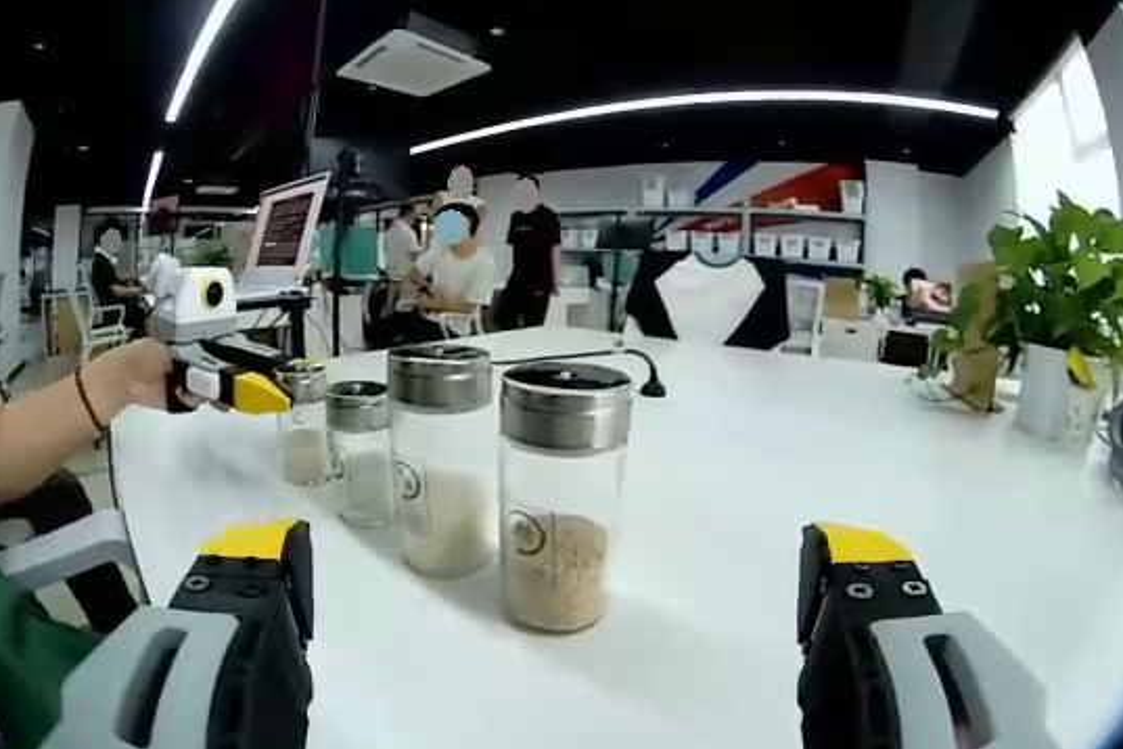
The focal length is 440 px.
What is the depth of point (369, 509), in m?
0.248
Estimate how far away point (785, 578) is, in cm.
20.0
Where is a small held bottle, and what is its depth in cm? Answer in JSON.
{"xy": [304, 423], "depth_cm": 28.1}
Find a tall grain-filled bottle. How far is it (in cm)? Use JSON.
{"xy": [561, 503], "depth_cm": 16.0}
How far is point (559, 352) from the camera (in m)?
0.915
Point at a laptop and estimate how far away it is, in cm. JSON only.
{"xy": [285, 231], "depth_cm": 82.4}
